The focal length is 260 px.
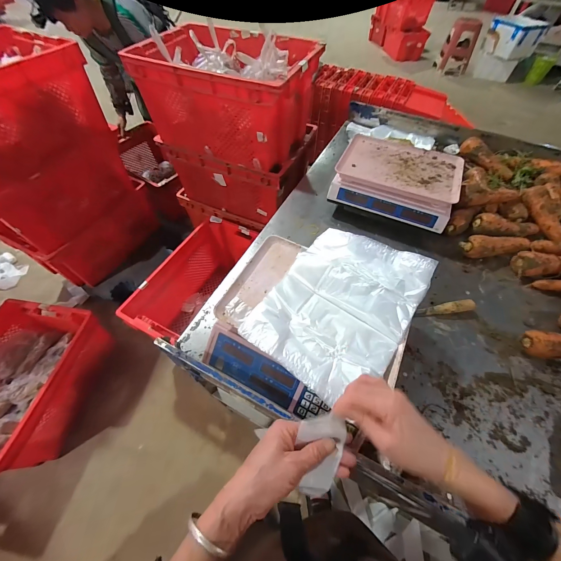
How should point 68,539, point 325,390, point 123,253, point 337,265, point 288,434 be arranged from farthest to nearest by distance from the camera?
point 123,253 → point 68,539 → point 337,265 → point 325,390 → point 288,434

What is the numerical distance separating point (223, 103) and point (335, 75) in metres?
1.744

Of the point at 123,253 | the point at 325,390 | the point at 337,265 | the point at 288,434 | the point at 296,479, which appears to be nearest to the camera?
the point at 296,479

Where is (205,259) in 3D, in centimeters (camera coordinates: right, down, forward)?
(-38.8, -10.6, 136.1)

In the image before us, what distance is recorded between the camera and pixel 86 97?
1103 millimetres

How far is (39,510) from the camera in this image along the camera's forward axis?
40.86 inches

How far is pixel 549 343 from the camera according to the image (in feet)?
1.823

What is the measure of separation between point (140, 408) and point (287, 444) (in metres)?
1.243

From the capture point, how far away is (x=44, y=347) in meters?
1.217

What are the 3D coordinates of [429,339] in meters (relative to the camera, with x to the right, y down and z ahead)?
(0.348, 0.137, 0.613)

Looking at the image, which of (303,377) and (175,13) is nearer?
(303,377)

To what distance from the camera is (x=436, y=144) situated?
108.3 cm

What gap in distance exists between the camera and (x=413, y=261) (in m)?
0.461

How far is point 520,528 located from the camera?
0.858ft

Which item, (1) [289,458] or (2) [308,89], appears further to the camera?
(2) [308,89]

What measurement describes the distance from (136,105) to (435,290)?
96.60 inches

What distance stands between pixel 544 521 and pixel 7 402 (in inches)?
63.70

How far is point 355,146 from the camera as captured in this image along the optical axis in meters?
0.851

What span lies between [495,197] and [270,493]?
37.62 inches

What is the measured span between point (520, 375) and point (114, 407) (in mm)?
1707

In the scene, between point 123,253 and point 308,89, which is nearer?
point 308,89

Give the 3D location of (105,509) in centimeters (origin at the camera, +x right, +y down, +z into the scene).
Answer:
(-71.4, 93.6, 107.5)

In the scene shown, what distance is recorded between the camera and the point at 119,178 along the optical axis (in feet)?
4.482
